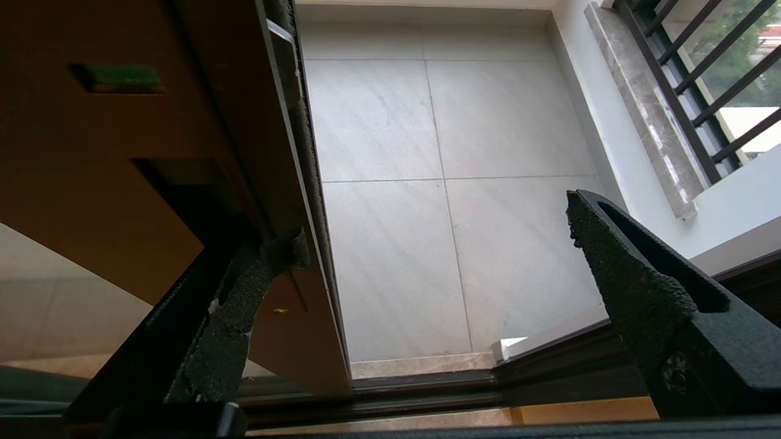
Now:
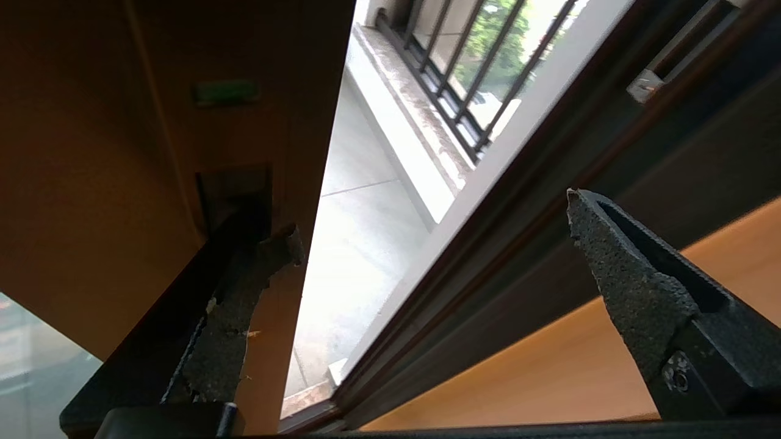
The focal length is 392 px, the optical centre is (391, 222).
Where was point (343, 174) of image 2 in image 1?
[541, 159]
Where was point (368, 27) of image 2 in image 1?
[605, 8]
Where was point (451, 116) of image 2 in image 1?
[691, 117]
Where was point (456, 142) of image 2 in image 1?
[687, 148]
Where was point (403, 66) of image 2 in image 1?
[639, 55]
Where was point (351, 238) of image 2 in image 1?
[538, 225]
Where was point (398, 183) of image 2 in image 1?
[597, 180]
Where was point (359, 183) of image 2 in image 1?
[554, 169]
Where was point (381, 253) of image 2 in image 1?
[566, 247]
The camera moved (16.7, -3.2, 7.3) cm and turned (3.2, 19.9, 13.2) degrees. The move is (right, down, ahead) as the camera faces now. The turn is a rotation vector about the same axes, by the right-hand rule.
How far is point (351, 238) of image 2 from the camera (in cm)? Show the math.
Same point in image 1: (538, 225)
Lens distortion: small
Without the rotation = (538, 225) rotated by (-3.2, -19.9, -13.2) degrees = (396, 230)
Disparity in x = 396 − 351 = 45 px
Pixels from centre = 396 − 391 = 5 px
Depth = (focal length × move right − pixels from centre × move ahead) / disparity = (392 × 16.7 − 5 × 7.3) / 45 = (6546.4 − 36.5) / 45 = 6509.9 / 45 = 144.7 cm
